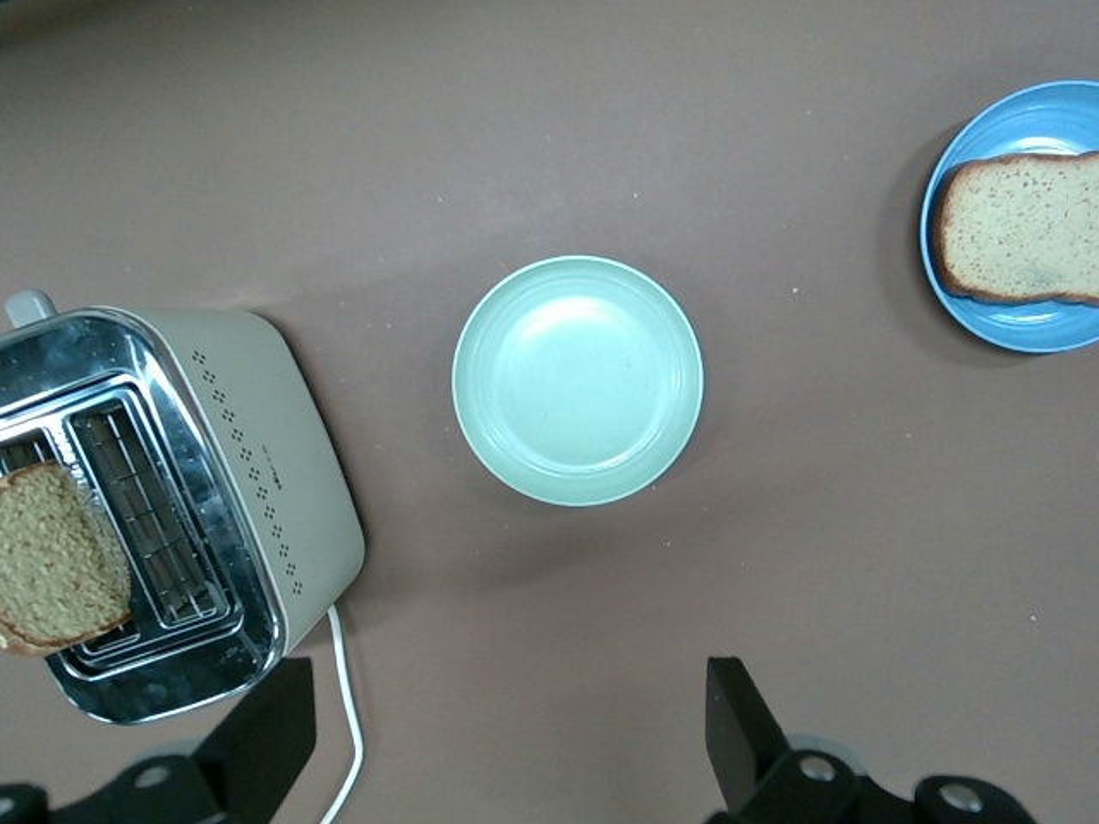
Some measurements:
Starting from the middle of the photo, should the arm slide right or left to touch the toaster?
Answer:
left
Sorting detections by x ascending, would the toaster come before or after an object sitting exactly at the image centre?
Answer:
before
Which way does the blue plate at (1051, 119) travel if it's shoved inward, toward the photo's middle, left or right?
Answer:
left
